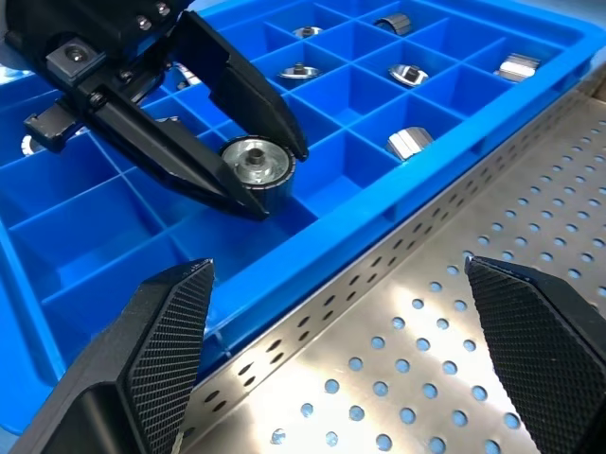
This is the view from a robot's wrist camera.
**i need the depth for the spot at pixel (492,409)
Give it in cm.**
Roughly 16.6 cm from the viewpoint.

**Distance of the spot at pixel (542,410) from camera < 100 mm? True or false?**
true

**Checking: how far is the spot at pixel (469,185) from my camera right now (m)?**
The spot at pixel (469,185) sits about 0.215 m away.

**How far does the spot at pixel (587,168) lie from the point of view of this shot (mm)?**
About 264 mm from the camera.

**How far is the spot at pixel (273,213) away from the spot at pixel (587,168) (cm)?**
Best guess: 23.5 cm.

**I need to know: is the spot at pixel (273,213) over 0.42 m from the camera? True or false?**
false

